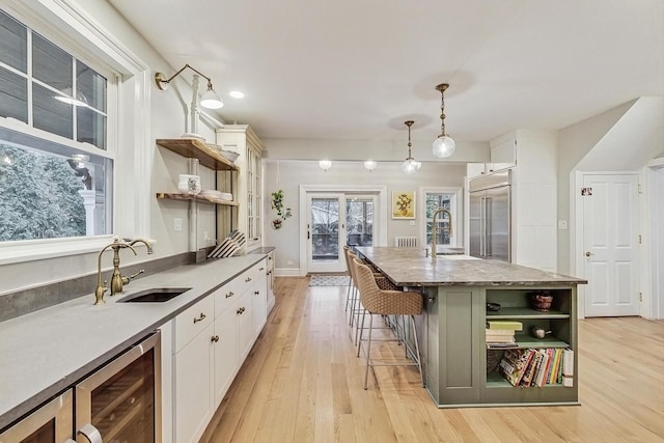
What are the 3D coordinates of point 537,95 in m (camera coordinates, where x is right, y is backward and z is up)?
(2.11, -3.04, 1.28)

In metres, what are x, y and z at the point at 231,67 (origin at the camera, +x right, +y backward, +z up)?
(-0.83, -2.47, 1.28)

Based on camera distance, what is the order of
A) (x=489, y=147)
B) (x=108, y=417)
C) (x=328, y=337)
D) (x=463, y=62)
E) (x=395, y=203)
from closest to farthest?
(x=108, y=417)
(x=463, y=62)
(x=328, y=337)
(x=489, y=147)
(x=395, y=203)

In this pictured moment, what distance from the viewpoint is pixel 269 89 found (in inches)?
113

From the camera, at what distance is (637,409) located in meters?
1.96

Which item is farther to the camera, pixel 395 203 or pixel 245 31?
pixel 395 203

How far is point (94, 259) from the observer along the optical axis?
1615 millimetres

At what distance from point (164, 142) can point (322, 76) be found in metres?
1.40

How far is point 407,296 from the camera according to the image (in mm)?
2209

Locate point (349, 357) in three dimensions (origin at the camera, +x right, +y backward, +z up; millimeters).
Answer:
(156, -2707, -1238)

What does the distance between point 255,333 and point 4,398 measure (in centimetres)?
220

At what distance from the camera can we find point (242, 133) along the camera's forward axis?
3482mm

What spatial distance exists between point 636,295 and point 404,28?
4550 millimetres

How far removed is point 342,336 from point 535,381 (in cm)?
175

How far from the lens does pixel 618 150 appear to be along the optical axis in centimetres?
361

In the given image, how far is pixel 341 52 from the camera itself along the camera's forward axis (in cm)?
224

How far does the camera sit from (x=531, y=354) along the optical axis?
2.01 m

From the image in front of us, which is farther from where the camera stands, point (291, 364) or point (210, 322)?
point (291, 364)

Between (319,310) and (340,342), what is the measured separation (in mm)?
1152

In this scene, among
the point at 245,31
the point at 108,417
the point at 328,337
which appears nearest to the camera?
the point at 108,417

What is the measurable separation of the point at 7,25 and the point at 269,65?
152cm

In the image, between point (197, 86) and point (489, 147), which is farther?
point (489, 147)

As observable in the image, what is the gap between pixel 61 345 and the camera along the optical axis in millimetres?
938
